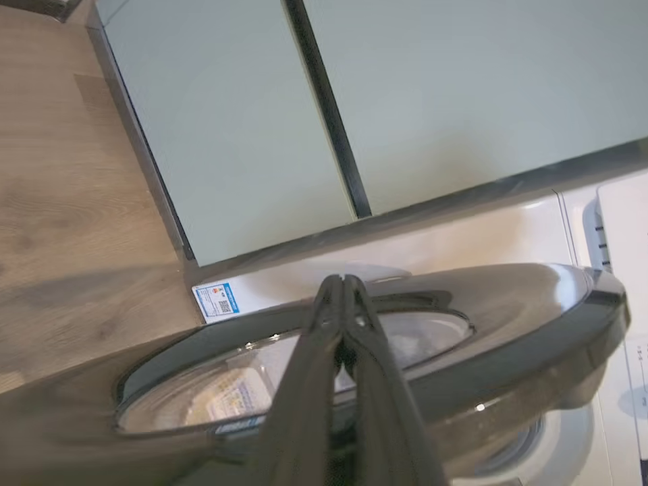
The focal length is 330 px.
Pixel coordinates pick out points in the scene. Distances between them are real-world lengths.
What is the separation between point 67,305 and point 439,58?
2.210 feet

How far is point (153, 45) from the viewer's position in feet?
1.834

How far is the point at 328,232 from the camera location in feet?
1.782

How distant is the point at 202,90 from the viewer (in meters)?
0.538

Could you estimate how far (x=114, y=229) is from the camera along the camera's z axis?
2.154ft

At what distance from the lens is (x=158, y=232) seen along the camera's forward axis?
0.728 meters

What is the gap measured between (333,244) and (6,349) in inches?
19.85

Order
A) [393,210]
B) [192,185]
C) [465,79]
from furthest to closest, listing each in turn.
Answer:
[192,185] > [393,210] > [465,79]

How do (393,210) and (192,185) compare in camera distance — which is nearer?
(393,210)

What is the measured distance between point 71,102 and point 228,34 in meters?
0.376

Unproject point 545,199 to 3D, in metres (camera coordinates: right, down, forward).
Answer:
(0.255, -0.050, 0.363)

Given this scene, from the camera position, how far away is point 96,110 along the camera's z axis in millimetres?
673

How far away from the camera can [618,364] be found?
1.215 feet

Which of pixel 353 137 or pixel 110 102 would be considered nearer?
pixel 353 137

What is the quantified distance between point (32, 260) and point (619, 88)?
817 millimetres

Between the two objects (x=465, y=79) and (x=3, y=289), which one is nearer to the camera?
(x=465, y=79)

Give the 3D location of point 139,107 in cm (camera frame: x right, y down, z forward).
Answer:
(-34.5, -25.3, 62.4)

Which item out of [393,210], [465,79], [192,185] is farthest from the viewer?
[192,185]

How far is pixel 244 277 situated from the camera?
633mm

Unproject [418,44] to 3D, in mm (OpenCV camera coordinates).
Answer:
(109, -229, 367)

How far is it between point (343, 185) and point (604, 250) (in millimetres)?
326

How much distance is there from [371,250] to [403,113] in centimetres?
19.5

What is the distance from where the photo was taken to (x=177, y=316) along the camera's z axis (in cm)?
72.0
